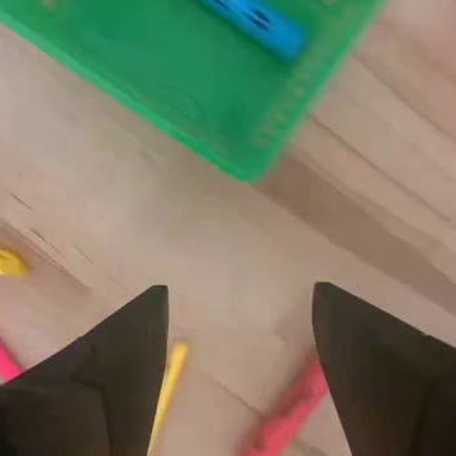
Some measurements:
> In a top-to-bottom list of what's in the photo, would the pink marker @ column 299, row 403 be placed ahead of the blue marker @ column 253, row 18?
No
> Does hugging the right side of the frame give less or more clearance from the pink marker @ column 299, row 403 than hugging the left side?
Less
